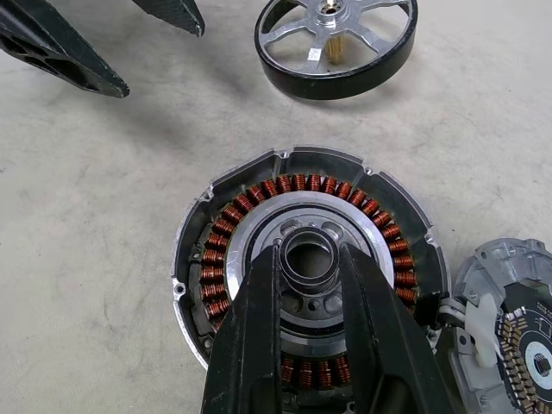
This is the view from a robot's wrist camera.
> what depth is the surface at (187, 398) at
90 mm
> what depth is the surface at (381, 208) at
107 mm
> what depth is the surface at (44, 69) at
111 mm
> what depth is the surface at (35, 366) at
90 mm
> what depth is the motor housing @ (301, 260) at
103 mm
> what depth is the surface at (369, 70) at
117 mm
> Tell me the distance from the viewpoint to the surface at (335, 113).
137 mm
